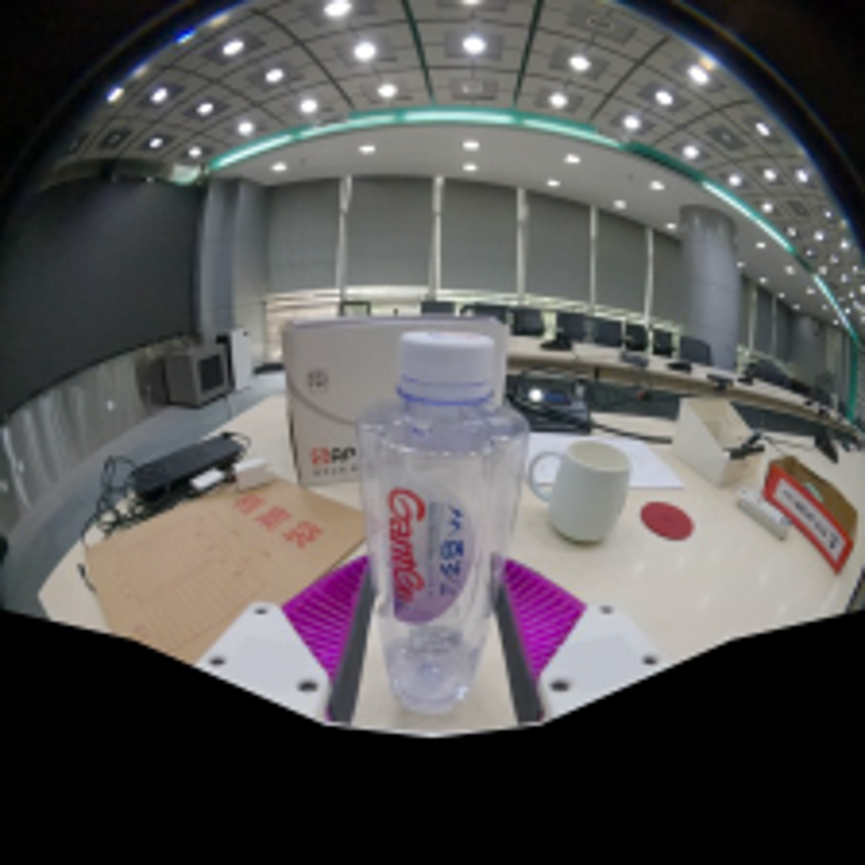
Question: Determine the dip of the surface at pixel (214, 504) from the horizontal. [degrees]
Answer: 0 deg

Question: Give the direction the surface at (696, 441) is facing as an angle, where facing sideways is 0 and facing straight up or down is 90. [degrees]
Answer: 2 deg

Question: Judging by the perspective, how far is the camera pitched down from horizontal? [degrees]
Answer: 22 deg

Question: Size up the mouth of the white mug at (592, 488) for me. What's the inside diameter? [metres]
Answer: 0.077 m

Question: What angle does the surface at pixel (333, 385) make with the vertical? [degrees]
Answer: 0 deg

